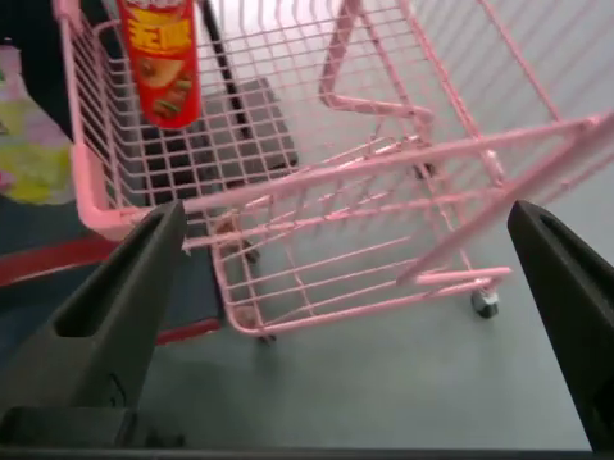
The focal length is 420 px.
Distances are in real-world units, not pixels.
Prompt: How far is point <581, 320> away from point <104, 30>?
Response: 55.8cm

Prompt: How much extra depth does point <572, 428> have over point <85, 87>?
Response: 48.3cm

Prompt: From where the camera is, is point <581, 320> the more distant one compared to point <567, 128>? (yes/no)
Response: no

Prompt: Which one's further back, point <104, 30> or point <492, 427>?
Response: point <492, 427>

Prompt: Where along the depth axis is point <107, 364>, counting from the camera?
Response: 7.7cm

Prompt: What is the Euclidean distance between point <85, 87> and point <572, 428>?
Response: 105.4cm

